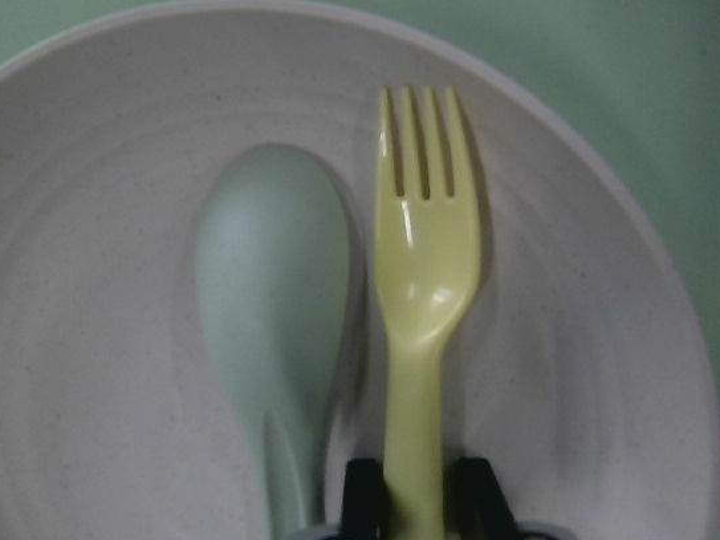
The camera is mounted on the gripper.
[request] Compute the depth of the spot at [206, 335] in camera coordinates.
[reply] Roughly 13.7 cm.
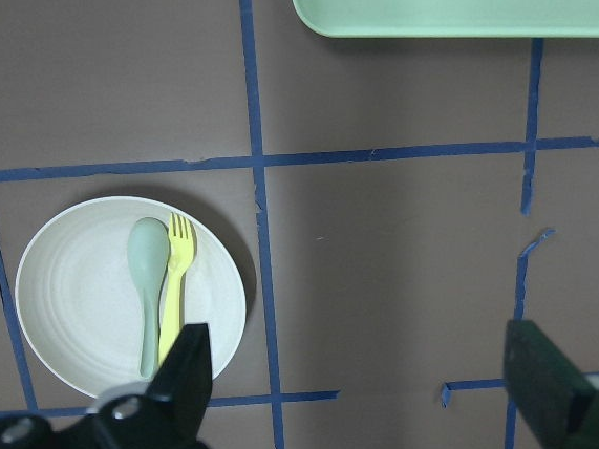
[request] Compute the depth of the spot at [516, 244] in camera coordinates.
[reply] Roughly 44.5 cm.
